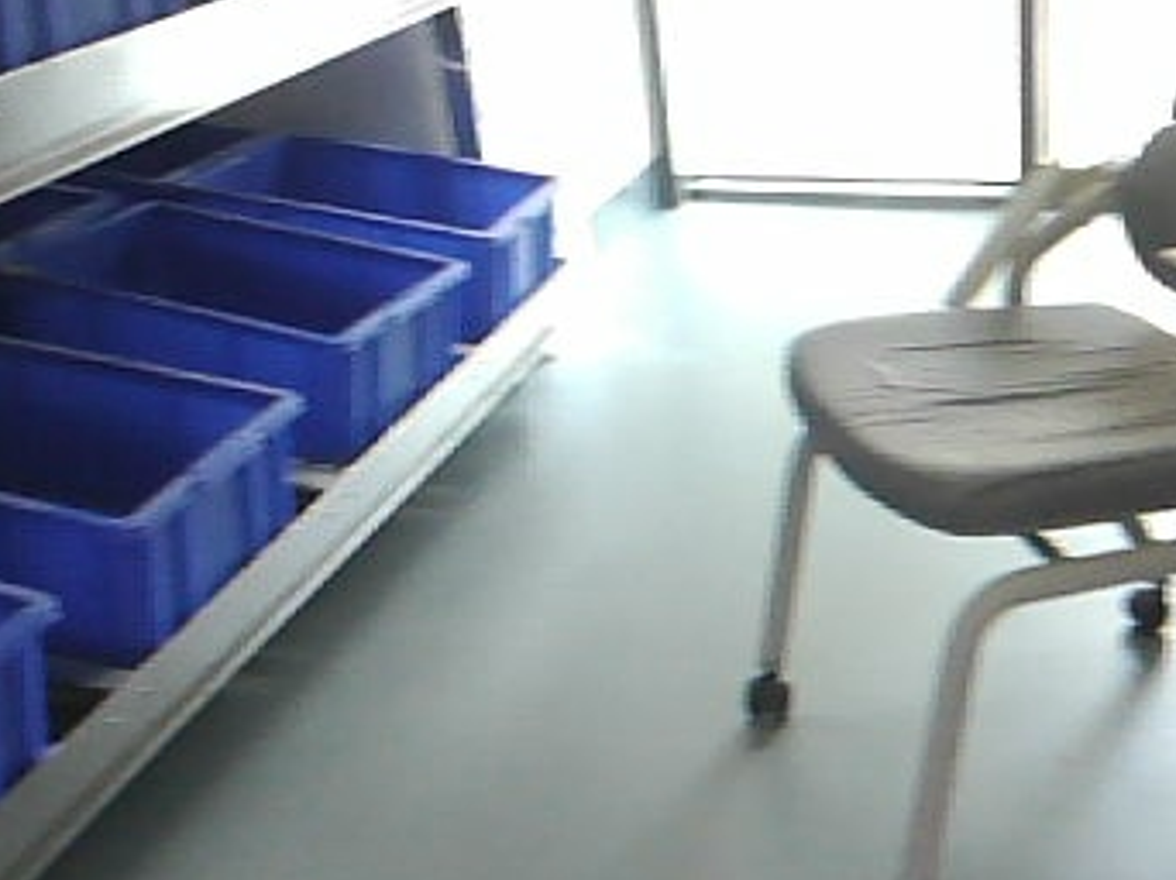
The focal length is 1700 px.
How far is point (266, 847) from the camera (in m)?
1.785
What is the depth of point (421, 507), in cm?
254.6
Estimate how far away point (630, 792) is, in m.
1.850
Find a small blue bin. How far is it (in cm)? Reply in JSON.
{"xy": [469, 211], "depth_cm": 269.0}
